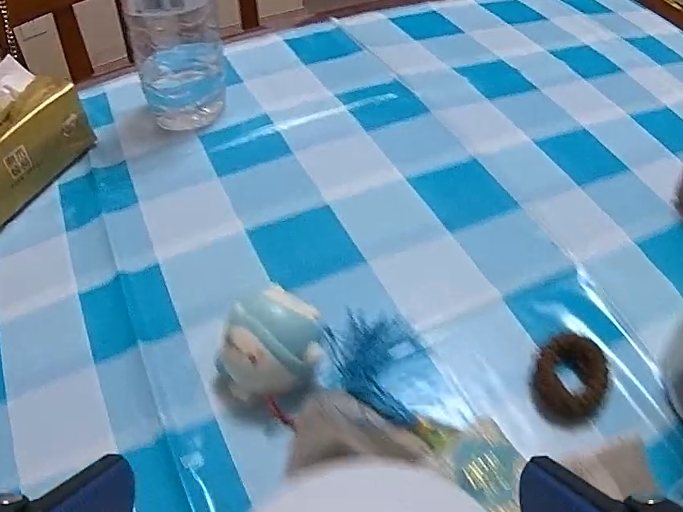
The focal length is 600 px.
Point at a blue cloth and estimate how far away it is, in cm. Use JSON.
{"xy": [469, 170], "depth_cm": 39.2}
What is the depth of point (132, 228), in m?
0.369
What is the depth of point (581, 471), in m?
0.251
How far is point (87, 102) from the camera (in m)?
0.464
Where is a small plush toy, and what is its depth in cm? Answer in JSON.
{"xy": [269, 354], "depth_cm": 26.6}
